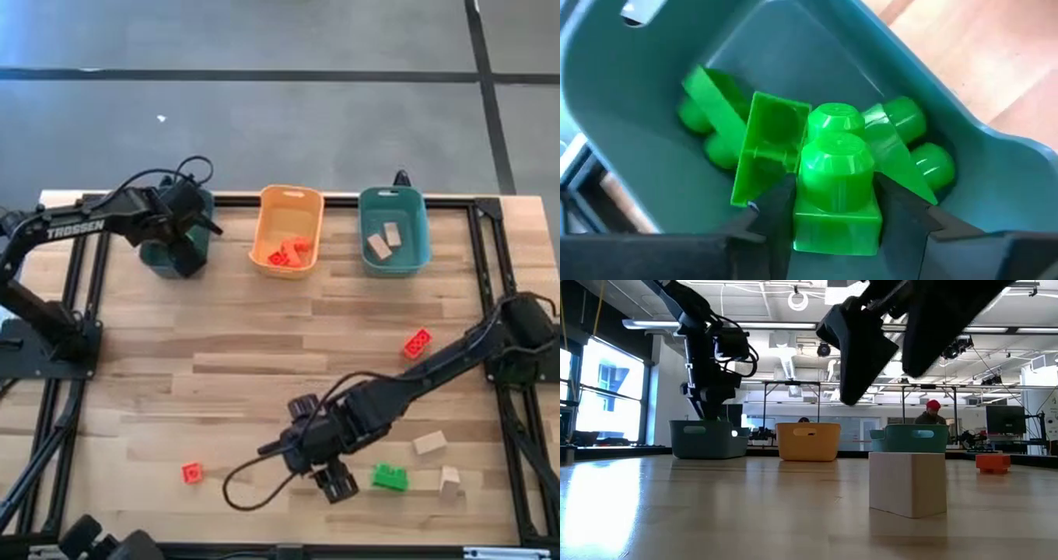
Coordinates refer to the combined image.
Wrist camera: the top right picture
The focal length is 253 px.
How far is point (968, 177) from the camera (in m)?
0.128
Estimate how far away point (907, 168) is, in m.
0.122
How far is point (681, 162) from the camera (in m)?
0.156
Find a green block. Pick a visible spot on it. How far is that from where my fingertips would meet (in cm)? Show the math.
Where the fingertips would meet: pixel (834, 186), depth ≈ 11.0 cm
Green block: pixel (836, 195), depth ≈ 8.3 cm
Forward = object depth - fingertip depth = 8.3 - 11.0 = -2.7 cm
Right of the fingertips ≈ -0.2 cm
Down from the fingertips ≈ -0.2 cm
Straight-line distance = √(forward² + right² + down²) = √((-2.7)² + (-0.2)² + (-0.2)²) = 2.7 cm
